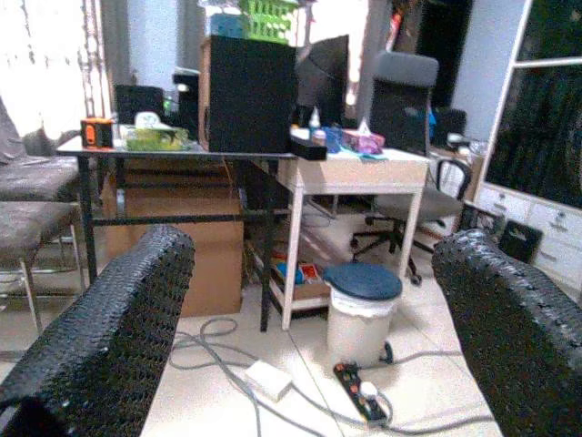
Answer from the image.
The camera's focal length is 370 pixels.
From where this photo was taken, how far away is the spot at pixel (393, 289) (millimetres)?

About 1218 mm.

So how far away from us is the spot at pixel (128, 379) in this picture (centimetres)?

It's about 6.4 cm away.

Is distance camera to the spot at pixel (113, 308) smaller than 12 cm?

yes

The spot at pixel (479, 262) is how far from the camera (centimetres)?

8.1 cm.

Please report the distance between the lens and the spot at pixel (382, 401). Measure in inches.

That's 44.5 in.

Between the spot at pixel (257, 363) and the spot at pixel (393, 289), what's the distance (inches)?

20.0 in

